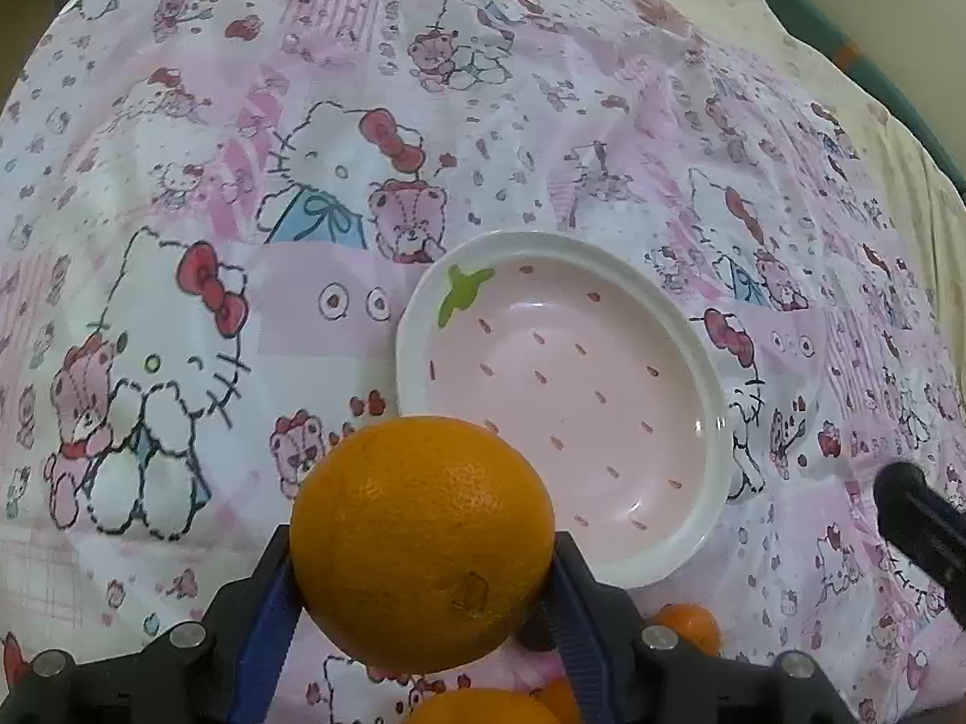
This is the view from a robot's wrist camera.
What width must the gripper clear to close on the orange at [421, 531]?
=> 5.6 centimetres
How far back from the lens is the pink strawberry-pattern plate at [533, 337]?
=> 27.2 centimetres
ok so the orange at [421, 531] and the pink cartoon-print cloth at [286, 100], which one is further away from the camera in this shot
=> The pink cartoon-print cloth
